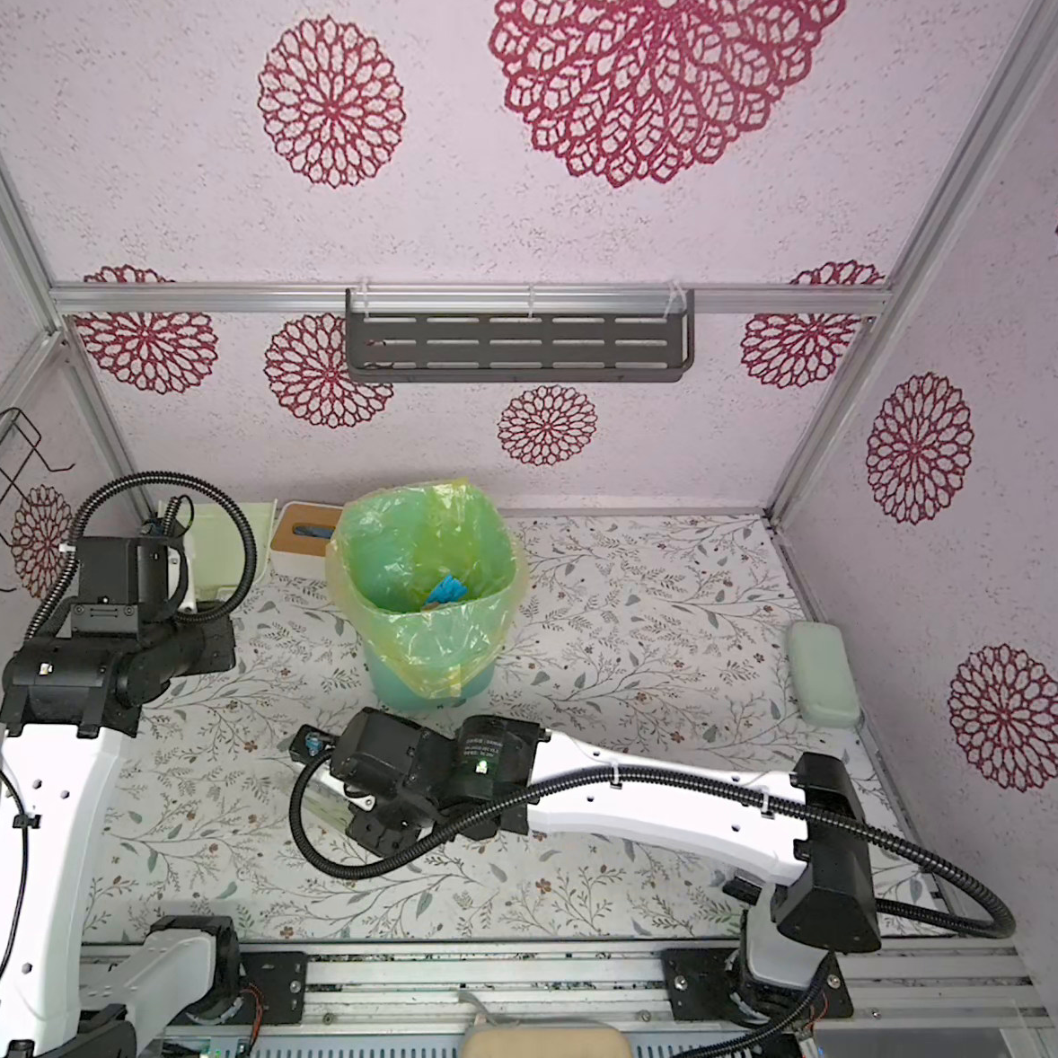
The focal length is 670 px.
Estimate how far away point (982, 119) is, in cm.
77.9
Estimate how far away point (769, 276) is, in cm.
94.7
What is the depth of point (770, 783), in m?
0.45
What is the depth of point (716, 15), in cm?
71.8
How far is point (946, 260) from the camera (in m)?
0.88
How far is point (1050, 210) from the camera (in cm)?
73.3
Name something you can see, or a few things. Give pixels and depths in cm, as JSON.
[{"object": "beige object at bottom", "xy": [480, 1039], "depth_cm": 70.2}]
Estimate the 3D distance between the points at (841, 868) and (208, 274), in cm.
97.1
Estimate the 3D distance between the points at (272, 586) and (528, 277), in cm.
62.6
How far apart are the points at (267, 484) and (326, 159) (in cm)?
55.5
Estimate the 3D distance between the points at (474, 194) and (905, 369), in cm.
66.0
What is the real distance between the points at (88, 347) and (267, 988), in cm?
91.6
